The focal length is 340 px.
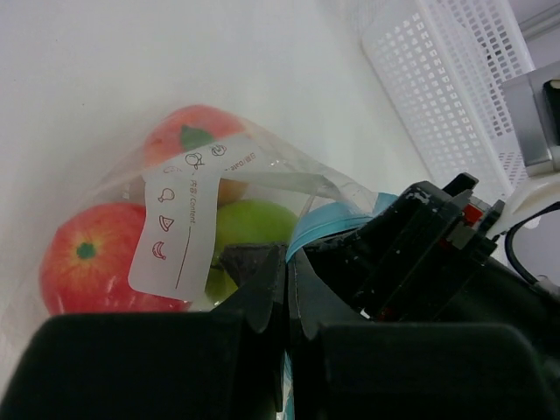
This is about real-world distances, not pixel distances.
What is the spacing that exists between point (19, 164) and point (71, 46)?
0.092 m

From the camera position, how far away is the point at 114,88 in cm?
24.8

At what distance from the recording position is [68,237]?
17.3 centimetres

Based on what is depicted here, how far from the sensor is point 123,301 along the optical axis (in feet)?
0.543

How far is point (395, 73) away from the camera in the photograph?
42.1 centimetres

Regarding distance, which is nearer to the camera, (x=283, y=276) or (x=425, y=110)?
(x=283, y=276)

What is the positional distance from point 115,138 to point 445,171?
1.309 ft

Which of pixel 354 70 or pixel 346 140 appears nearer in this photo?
pixel 346 140

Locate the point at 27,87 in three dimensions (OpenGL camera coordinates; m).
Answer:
(-0.164, 0.078, -0.216)

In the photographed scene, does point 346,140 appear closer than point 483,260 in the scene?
No

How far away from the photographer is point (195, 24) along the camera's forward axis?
298mm

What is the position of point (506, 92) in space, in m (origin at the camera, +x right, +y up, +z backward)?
(0.087, 0.047, -0.133)

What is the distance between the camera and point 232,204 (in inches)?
8.61

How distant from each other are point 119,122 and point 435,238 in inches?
8.98

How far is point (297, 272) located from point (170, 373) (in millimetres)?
79

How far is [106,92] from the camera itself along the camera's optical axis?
0.244m

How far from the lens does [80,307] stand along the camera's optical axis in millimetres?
163
